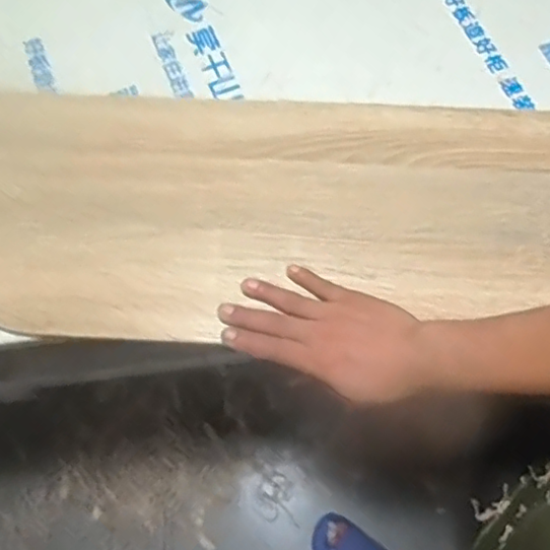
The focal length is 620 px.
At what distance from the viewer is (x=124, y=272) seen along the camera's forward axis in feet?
1.73

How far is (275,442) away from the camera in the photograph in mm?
1288

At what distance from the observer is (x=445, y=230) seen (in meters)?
0.53

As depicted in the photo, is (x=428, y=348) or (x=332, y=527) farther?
(x=332, y=527)

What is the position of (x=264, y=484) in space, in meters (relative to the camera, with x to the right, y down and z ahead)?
(-0.021, 0.410, 1.242)

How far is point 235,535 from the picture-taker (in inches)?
48.16

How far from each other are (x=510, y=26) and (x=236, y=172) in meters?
0.32

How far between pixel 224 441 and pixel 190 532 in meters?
0.18

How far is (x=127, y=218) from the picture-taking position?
0.55 meters

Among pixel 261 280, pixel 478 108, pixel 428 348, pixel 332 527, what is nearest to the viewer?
pixel 428 348

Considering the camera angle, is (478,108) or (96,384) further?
(96,384)

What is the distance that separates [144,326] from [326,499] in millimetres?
862

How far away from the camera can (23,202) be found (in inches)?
22.07

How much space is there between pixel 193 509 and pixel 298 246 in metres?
0.86

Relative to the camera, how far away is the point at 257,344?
1.622ft

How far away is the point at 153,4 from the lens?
0.65 meters

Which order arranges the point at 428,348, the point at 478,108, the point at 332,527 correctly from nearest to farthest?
the point at 428,348
the point at 478,108
the point at 332,527

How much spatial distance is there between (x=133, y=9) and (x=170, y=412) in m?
0.83

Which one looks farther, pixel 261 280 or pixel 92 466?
pixel 92 466

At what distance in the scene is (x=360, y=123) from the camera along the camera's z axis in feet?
1.86

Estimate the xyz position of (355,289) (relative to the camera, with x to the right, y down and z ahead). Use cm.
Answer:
(6.7, 1.2, 51.7)

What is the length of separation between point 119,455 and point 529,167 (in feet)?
3.27

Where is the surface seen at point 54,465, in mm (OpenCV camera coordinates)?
(-435, 374, 1251)
